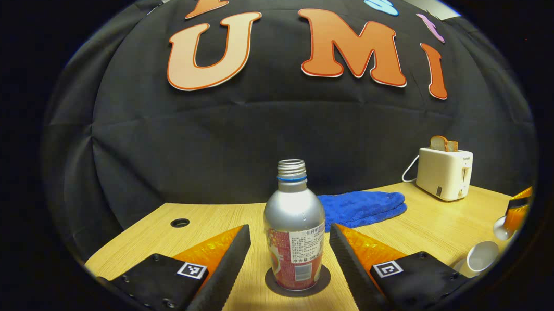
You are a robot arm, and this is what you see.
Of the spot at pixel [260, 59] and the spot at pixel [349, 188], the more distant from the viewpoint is the spot at pixel [349, 188].
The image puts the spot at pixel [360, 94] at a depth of 13.7 inches.
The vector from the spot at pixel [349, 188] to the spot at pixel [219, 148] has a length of 14.1 inches.
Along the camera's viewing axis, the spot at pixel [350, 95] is 13.6 inches out.
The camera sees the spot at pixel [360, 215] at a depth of 10.6 inches.
